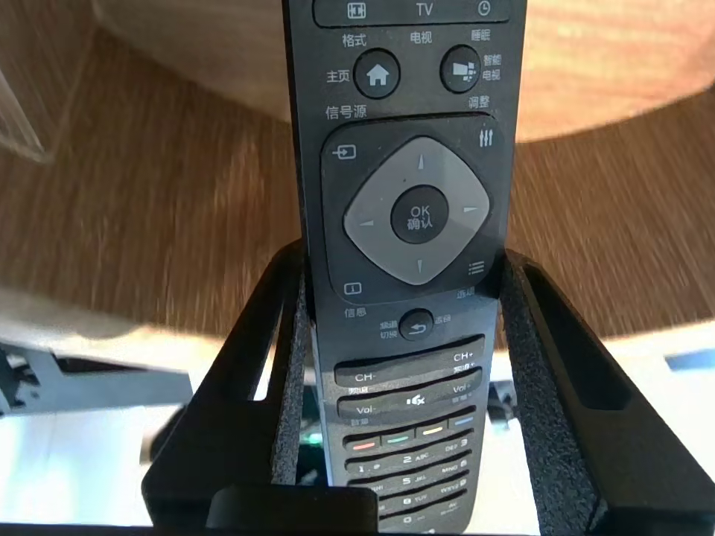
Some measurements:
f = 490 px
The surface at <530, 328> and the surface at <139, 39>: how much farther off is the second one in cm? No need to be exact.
My estimate is 7 centimetres.

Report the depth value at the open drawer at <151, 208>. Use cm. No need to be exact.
I'd say 15 centimetres.

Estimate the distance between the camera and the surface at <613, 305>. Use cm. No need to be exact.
About 17 centimetres from the camera.

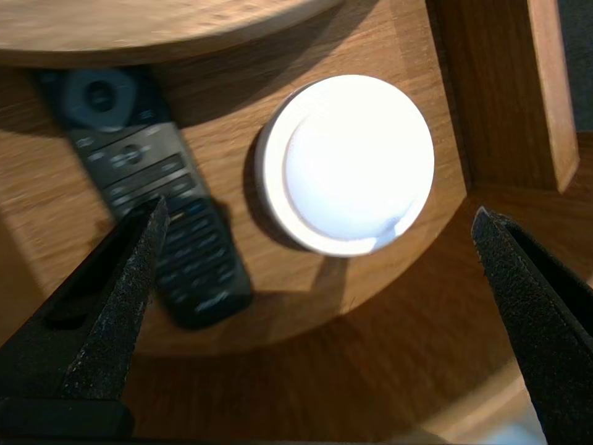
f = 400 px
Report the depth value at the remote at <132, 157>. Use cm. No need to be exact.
I'd say 20 centimetres.

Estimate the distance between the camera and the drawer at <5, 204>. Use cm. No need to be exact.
About 20 centimetres from the camera.

